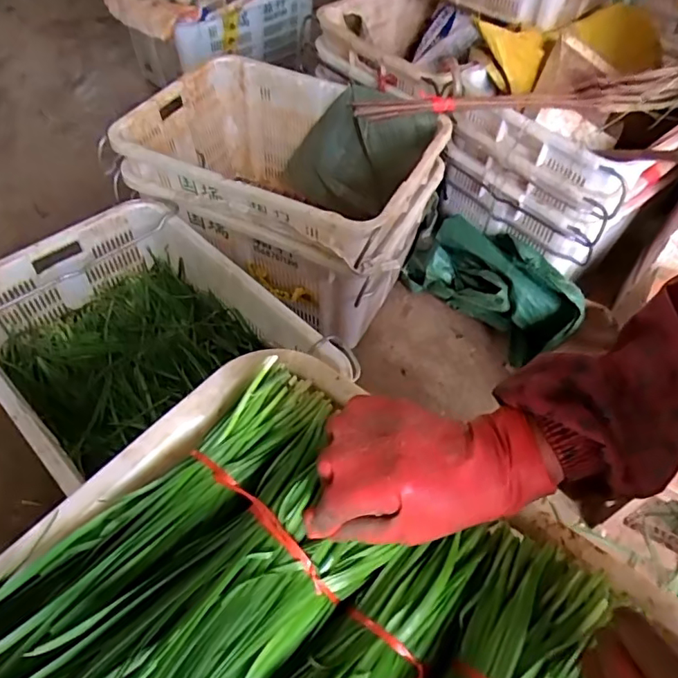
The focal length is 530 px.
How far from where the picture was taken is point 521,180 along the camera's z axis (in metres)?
1.18

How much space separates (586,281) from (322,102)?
94.7 cm

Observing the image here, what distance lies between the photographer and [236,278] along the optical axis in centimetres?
101.3

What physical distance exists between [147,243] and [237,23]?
103.1cm

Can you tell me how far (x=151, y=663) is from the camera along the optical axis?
0.30 m

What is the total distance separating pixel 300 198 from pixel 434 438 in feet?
3.98

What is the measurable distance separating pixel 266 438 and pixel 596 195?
0.97 meters

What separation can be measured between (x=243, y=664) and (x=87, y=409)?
31.74 inches

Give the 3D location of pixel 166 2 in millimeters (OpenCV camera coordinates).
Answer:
(-536, -1045, 1647)

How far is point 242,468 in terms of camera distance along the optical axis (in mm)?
398

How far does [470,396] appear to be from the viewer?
1274 mm

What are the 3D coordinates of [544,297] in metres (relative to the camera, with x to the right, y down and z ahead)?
(0.474, -0.095, 1.227)

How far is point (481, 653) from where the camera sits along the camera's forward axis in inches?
12.97

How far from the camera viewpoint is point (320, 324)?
4.176ft

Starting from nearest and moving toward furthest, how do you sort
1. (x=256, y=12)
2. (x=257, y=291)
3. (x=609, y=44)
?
(x=257, y=291) < (x=609, y=44) < (x=256, y=12)

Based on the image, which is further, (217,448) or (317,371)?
(317,371)

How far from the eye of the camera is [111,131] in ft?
3.67

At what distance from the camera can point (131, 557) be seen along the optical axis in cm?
35.2

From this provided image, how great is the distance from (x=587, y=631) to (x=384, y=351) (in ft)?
3.44

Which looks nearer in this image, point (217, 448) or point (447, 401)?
point (217, 448)

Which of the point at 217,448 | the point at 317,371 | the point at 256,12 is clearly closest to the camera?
the point at 217,448

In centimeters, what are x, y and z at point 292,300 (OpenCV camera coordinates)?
(-10.6, -8.7, 120.1)
